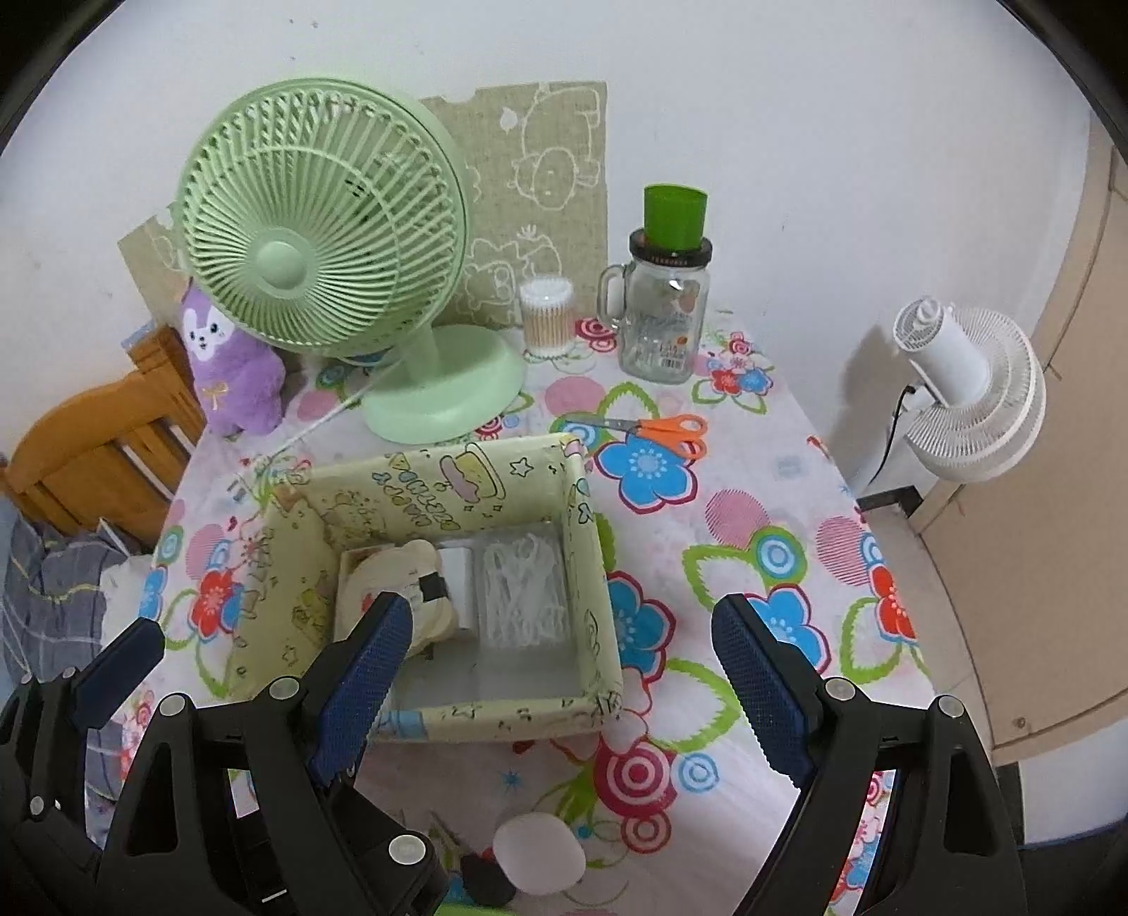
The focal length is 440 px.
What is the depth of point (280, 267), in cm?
19.0
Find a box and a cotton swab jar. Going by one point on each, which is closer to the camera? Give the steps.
Box: pixel (444, 491), depth ≈ 26.2 cm
Cotton swab jar: pixel (546, 297), depth ≈ 39.1 cm
Compare the depths: 26.2 < 39.1
Answer: box
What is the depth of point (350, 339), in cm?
25.9
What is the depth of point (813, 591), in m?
0.273
